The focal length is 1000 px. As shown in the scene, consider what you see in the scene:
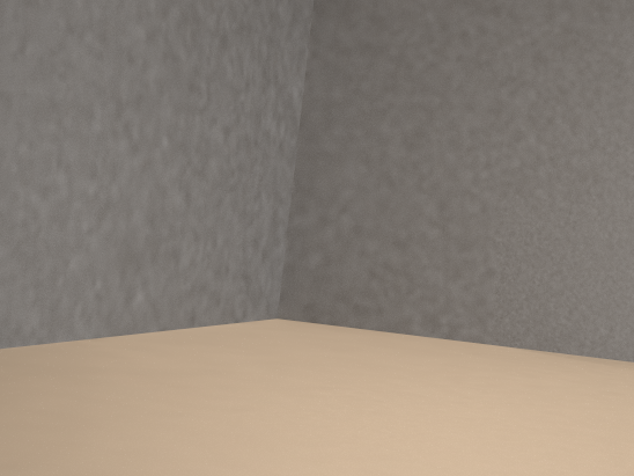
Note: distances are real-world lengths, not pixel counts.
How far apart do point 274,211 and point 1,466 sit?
3.93 metres

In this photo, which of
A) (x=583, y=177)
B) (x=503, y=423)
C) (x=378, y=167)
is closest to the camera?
(x=503, y=423)

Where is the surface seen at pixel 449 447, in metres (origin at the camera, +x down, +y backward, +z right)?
(0.54, -2.81, 0.36)

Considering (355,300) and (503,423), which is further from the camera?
(355,300)

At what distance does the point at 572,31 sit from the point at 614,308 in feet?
5.21

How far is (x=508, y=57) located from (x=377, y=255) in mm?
1415

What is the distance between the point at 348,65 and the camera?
621 cm

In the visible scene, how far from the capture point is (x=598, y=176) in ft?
18.5

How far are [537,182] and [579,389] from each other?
180cm

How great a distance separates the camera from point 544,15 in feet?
18.9

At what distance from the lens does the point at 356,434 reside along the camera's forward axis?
114 inches

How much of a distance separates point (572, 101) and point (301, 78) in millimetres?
1698

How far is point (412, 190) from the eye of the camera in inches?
238

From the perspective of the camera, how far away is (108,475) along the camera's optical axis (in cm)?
224

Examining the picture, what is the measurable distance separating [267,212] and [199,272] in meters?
0.82

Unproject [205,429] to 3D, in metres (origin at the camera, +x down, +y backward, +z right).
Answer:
(0.48, -2.80, -0.28)

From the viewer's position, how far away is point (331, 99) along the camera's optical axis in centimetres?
625

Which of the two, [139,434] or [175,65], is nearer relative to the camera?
[139,434]

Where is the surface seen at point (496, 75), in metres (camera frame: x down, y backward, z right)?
(-0.95, -5.86, 1.07)

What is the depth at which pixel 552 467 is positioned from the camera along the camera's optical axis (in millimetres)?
2664

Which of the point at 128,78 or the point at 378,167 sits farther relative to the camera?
the point at 378,167

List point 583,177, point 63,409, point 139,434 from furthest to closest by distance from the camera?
point 583,177, point 63,409, point 139,434

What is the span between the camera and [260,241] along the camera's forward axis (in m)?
5.98
